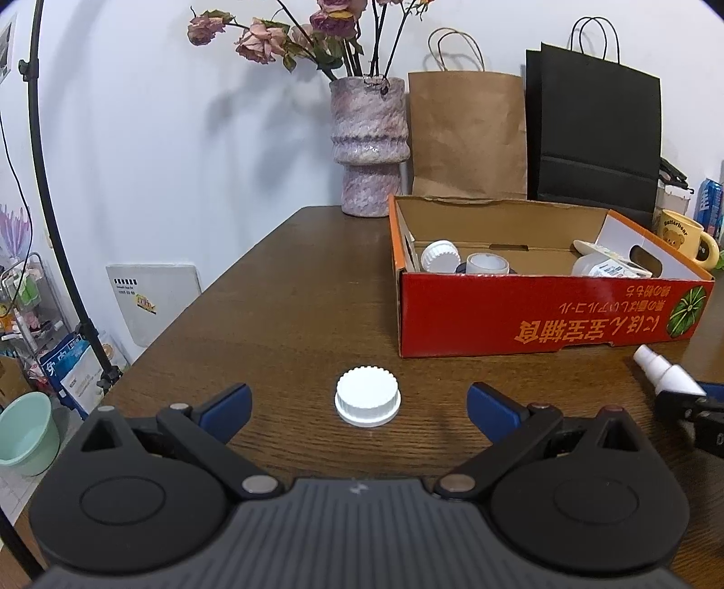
Question: open gripper how much for the white cap seen at (368, 397), in millimetres? No need to be exact.
Answer: Roughly 40 mm

Question: How far does the camera sit from the white cap seen at (368, 397), in millimetres? No need to be exact.
Answer: Roughly 197 mm

Question: distance from the white cap seen at (368, 397) to the box seen at (541, 307), in millimetres? No need to be exact.
Answer: Roughly 138 mm

Question: For this image, determine the depth of the box seen at (541, 307). Measure in millimetres. No need to be exact.
Answer: Roughly 217 mm

